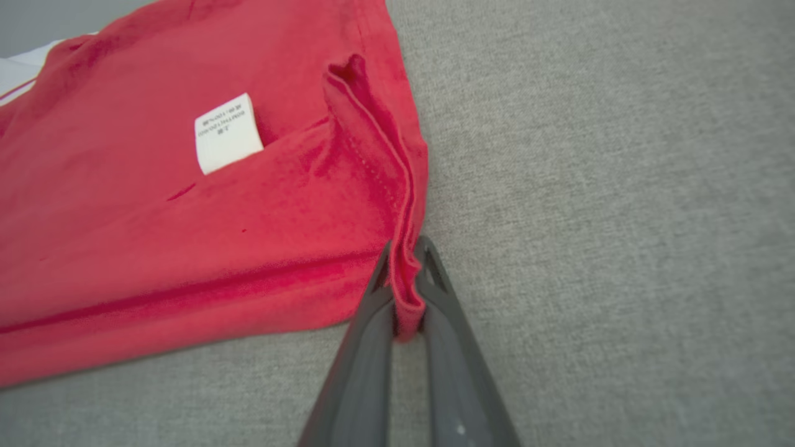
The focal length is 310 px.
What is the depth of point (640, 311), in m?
0.08
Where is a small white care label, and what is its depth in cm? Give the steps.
Position in the image: (227, 135)
Edge pixels: (196, 146), (254, 121)
Span in the image = sqrt((254 - 196)^2 + (146 - 121)^2) = 63 px
Physical span: about 2.7 cm
Distance from the camera = focal length * physical span / span in the image = 310 * 2.7 / 63 = 13.3 cm
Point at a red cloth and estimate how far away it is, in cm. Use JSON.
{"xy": [164, 258], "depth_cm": 11.6}
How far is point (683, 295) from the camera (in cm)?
8.1
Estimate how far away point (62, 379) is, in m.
0.12
